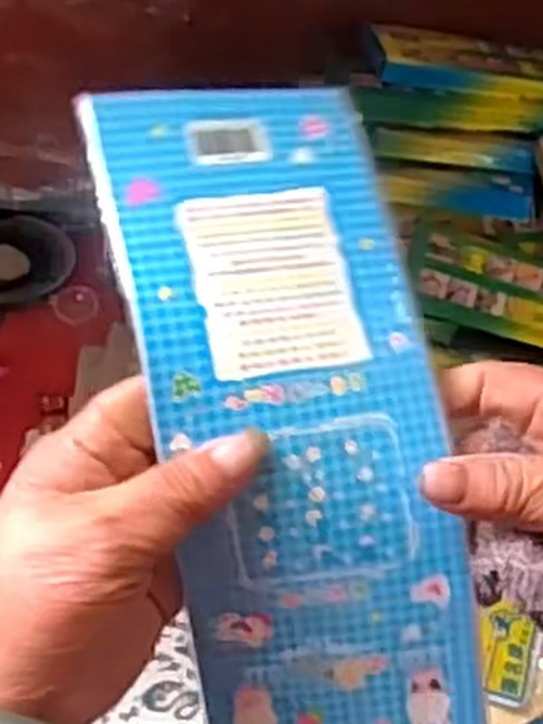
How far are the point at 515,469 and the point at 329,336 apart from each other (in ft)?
0.243

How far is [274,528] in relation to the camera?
32.3 centimetres

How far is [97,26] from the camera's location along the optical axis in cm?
82.7

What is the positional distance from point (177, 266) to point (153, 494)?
0.076m

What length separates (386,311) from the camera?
342 millimetres

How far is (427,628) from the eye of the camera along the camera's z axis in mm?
333

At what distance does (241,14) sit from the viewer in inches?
32.18

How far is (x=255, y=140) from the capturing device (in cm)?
35.4

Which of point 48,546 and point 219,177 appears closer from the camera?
point 48,546

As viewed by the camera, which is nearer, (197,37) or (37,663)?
(37,663)

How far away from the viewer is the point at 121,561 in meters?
0.281

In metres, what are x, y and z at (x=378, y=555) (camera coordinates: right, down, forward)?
(0.035, 0.064, 0.327)

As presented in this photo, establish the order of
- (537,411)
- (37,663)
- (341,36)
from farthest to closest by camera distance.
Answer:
(341,36)
(537,411)
(37,663)

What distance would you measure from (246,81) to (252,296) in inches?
22.95

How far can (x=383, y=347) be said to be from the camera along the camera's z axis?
33.6 centimetres

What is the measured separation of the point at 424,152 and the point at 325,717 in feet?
1.897

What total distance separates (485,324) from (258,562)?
0.551 meters

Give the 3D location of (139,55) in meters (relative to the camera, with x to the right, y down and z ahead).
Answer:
(-0.111, -0.257, 0.856)

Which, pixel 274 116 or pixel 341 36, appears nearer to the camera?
pixel 274 116

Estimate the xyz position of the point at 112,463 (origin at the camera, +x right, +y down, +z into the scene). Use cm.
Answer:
(-4.8, 3.1, 30.6)

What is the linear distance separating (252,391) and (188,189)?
0.073 m

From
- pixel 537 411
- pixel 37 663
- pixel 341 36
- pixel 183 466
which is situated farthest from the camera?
pixel 341 36

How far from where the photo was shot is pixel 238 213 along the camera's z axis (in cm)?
34.2
